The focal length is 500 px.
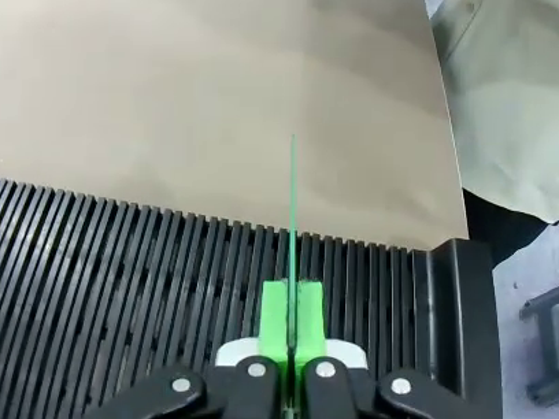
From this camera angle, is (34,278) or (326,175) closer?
(34,278)

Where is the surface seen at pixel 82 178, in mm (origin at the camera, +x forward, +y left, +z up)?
(354, 150, 22)

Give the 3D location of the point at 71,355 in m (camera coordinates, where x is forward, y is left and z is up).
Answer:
(0.273, 0.126, -0.090)

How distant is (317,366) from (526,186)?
1.530 feet

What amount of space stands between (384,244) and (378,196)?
0.057 metres

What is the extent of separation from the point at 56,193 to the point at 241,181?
5.51 inches

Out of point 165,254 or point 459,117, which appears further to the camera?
point 459,117

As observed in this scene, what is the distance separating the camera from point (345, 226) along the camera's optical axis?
14.32 inches

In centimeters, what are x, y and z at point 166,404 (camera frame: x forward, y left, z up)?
(9.5, 2.3, -4.1)

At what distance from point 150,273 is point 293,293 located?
0.183 metres

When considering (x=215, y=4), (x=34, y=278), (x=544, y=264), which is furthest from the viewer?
(x=544, y=264)

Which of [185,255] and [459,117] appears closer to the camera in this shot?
[185,255]

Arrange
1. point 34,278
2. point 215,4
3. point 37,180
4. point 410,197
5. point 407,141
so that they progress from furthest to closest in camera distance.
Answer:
point 215,4 → point 407,141 → point 410,197 → point 37,180 → point 34,278

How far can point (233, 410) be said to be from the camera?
0.314ft

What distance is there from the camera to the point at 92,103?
0.394 m

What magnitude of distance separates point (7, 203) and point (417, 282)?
293mm

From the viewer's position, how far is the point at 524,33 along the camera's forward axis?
1.355 feet

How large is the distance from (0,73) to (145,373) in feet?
1.034

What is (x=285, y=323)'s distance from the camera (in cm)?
13.5

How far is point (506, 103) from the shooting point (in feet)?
1.518

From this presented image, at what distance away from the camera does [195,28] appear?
18.17 inches

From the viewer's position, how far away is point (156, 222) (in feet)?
1.074

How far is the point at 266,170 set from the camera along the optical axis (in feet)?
1.249
